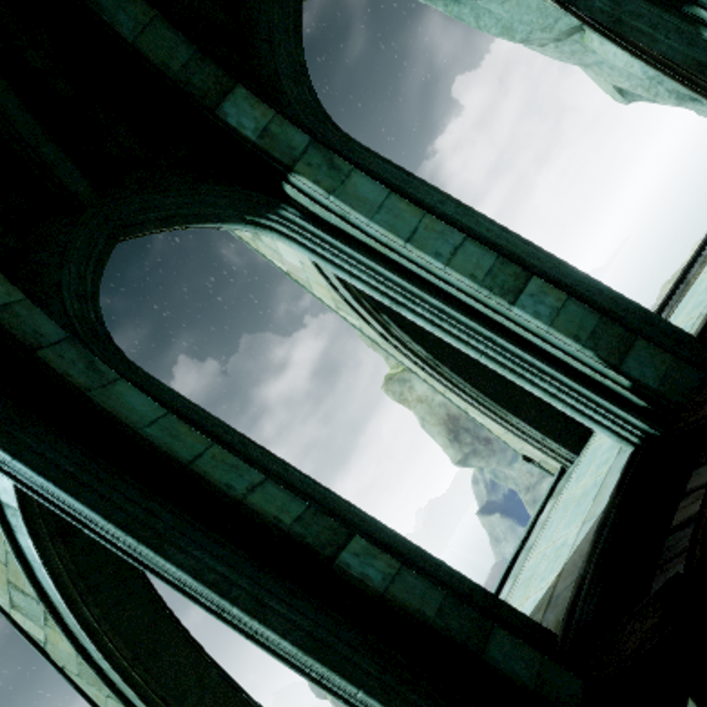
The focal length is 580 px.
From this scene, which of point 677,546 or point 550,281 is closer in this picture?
point 677,546

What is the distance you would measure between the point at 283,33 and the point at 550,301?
407 centimetres

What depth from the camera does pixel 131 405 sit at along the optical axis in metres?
4.51

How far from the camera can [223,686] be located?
5698 millimetres

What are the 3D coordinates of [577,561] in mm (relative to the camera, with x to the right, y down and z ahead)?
(2231, 2075, 5312)

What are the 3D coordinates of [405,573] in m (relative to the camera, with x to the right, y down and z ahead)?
(0.38, 1.59, 3.98)

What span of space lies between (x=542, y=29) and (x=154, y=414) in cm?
825

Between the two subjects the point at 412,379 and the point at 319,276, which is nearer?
the point at 319,276

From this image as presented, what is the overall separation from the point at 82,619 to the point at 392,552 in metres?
2.93

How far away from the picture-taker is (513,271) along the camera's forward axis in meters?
5.77

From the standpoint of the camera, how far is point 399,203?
612 cm

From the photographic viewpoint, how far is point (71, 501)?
4.20 meters

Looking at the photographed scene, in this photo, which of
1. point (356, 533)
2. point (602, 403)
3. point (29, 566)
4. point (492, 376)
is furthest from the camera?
point (492, 376)

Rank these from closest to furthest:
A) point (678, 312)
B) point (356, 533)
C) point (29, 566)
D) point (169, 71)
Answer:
1. point (356, 533)
2. point (29, 566)
3. point (169, 71)
4. point (678, 312)

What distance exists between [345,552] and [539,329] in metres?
3.00

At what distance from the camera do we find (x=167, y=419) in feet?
14.9

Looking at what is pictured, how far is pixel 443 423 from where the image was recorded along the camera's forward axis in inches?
2006

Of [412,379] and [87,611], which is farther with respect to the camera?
[412,379]

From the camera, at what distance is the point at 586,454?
8.16 meters

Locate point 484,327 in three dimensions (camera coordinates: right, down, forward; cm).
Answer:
(139, -24, 598)

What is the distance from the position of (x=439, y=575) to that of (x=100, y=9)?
581 centimetres

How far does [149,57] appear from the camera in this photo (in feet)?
20.2

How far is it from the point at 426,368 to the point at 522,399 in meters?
1.61
